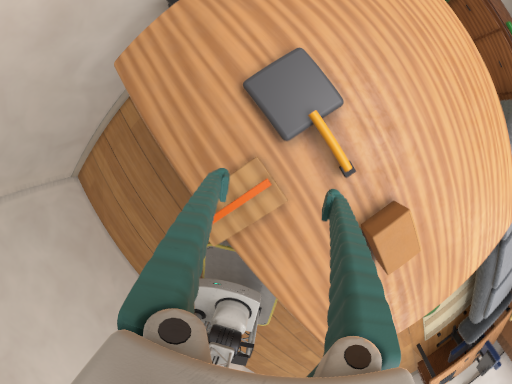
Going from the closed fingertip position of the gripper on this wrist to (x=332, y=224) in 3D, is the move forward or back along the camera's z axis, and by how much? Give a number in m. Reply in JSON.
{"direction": "back", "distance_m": 0.092}

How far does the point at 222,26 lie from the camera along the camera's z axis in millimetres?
413

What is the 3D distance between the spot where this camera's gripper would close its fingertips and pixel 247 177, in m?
0.205

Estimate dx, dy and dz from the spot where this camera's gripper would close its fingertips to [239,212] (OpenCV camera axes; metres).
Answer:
(-0.076, 0.053, 0.218)

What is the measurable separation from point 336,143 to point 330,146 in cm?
1.6

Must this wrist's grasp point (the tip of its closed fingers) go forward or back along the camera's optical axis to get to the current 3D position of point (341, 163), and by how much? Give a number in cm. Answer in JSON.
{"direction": "forward", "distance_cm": 12.3}

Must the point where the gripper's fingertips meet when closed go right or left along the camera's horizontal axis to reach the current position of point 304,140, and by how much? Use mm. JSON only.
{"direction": "right", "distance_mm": 90}

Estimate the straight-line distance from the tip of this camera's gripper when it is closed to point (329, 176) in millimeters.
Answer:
244

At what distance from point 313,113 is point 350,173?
6.59 inches

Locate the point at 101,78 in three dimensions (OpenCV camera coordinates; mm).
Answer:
(-1020, -750, 840)

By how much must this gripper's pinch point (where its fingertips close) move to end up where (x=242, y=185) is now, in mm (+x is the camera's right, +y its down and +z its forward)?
(-67, -19, 200)

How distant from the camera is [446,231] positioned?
463mm

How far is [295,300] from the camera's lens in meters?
0.586

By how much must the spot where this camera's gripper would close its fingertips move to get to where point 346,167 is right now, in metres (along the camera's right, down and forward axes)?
(0.181, -0.059, 0.120)

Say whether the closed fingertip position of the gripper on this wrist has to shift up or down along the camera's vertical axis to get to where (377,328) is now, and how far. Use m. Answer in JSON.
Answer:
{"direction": "down", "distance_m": 0.049}

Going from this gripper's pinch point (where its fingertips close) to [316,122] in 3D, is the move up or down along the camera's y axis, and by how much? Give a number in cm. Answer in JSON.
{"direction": "up", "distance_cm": 16.0}

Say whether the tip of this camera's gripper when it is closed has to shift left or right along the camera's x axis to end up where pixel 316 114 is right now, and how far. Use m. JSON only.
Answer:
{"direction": "right", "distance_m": 0.105}

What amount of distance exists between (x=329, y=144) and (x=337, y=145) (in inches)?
0.75

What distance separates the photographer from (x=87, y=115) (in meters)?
1.009

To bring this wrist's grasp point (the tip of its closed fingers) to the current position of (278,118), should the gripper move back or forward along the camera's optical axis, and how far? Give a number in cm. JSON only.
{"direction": "forward", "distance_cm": 13.1}
